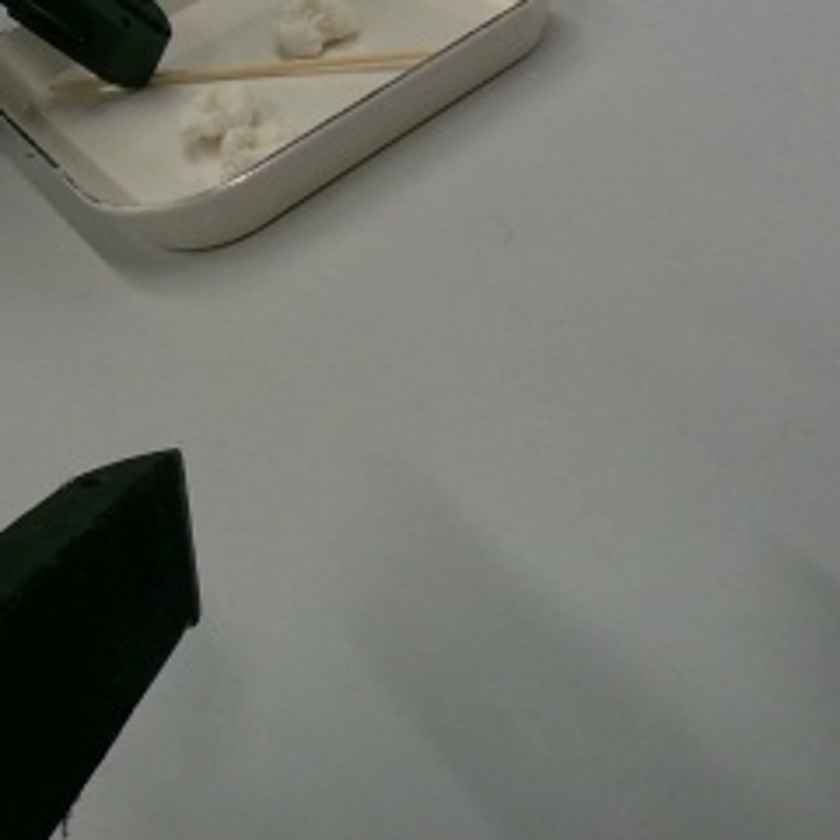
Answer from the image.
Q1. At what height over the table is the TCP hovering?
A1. 1.7 cm.

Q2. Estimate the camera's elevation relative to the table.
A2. 11.1 cm.

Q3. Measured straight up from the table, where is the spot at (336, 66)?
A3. 0.0 cm.

